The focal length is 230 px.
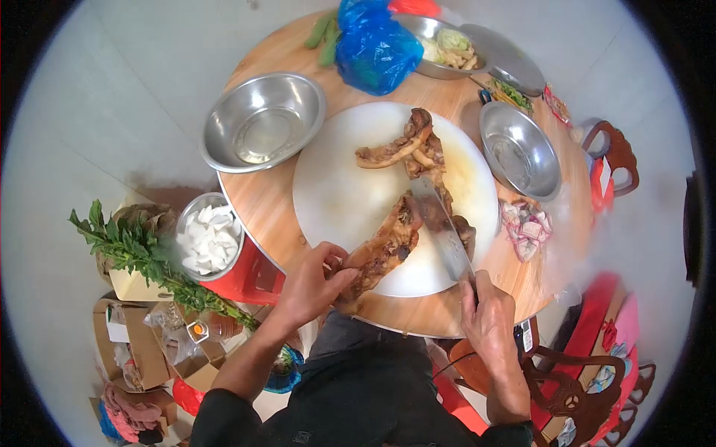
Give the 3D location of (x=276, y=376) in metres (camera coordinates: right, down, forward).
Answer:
(-0.315, 0.635, 0.799)

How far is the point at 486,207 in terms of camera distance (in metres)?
0.421

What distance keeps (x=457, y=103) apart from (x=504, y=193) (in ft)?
0.925

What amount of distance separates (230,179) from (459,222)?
1.542 ft

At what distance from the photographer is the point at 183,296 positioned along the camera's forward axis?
656mm

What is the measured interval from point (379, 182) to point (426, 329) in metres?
0.293

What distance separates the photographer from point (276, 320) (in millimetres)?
281

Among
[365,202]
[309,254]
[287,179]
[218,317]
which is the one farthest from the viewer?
[218,317]

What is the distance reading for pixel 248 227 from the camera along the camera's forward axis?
42.6 centimetres

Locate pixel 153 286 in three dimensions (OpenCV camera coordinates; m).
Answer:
(-0.817, 0.243, 0.669)

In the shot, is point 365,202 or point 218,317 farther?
point 218,317

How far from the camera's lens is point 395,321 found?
399 mm

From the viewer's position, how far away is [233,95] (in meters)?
0.404

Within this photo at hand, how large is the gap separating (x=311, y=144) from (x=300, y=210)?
138mm

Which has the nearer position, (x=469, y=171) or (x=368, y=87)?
(x=469, y=171)

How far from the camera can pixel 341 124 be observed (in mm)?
435

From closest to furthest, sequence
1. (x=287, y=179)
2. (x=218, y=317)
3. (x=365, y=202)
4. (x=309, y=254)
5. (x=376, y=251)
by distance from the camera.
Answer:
1. (x=309, y=254)
2. (x=376, y=251)
3. (x=365, y=202)
4. (x=287, y=179)
5. (x=218, y=317)

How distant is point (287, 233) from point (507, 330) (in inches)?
16.05

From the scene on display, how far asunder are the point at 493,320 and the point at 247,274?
678 millimetres

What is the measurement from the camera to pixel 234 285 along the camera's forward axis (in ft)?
2.181

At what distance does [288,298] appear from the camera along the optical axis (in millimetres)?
292

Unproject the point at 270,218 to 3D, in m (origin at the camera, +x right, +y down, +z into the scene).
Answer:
(-0.157, -0.019, 0.433)

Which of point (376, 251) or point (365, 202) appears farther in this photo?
point (365, 202)
